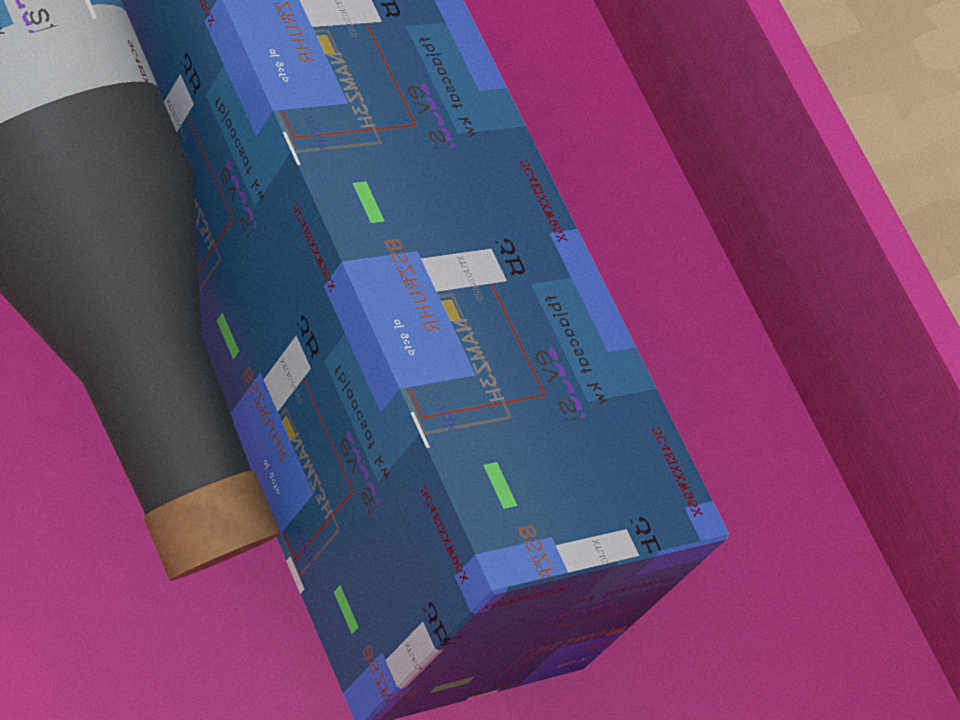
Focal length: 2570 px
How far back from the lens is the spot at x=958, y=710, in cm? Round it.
67 centimeters
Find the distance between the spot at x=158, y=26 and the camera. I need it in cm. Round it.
66 centimeters
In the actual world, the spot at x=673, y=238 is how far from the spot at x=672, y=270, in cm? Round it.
1 centimeter
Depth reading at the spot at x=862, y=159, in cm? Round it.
60 centimeters
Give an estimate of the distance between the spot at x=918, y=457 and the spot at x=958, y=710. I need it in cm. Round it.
8 centimeters
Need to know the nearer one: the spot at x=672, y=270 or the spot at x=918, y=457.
the spot at x=918, y=457
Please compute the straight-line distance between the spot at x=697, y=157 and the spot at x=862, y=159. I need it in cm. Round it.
11 centimeters
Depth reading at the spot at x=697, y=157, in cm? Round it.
71 centimeters
